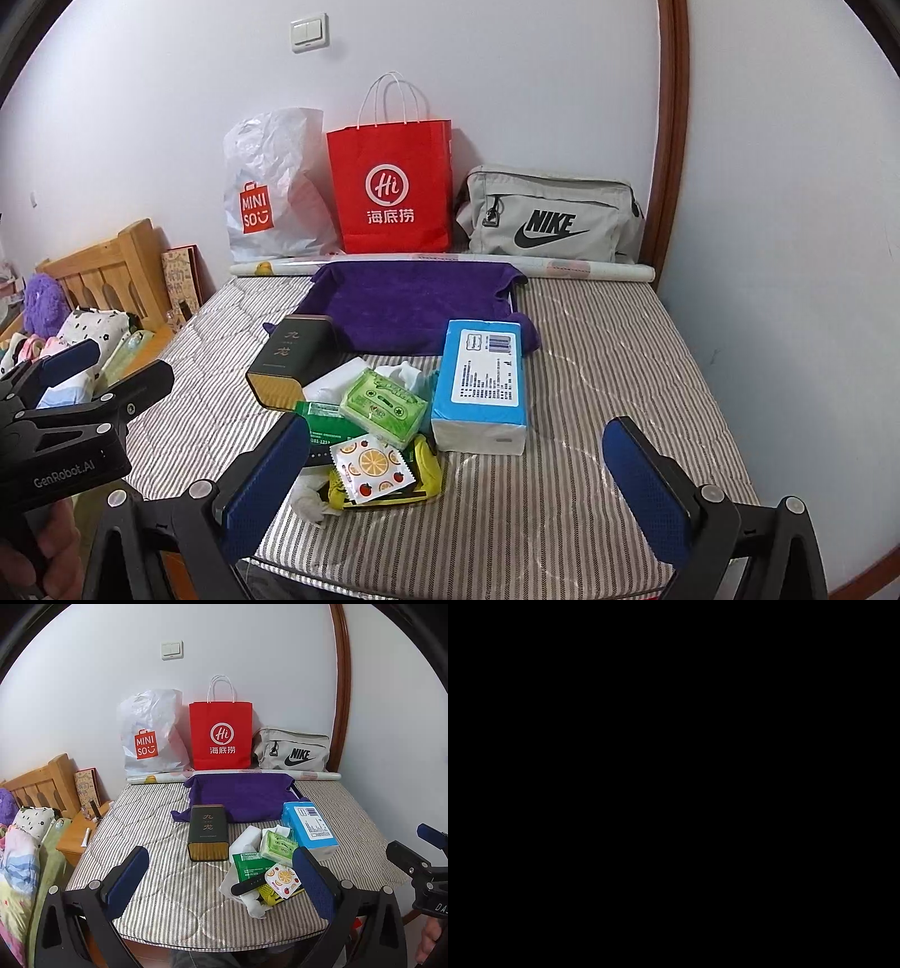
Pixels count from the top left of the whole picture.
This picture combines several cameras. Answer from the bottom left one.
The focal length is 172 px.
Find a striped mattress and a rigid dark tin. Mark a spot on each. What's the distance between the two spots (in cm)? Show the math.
Striped mattress: at (157, 884), depth ≈ 29.4 cm
Rigid dark tin: at (208, 832), depth ≈ 33.0 cm
Offset across the image ≈ 14.5 cm
Depth offset = 33.0 - 29.4 = 3.6 cm
Total distance = √(offset across the image² + depth offset²) = √(14.5² + 3.6²) = 14.9 cm
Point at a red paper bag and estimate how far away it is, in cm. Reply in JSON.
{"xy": [221, 735], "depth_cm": 60.3}
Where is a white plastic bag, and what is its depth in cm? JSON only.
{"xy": [151, 735], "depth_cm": 52.6}
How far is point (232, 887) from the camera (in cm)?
26.0
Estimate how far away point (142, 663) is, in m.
0.50
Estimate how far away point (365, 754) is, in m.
0.56
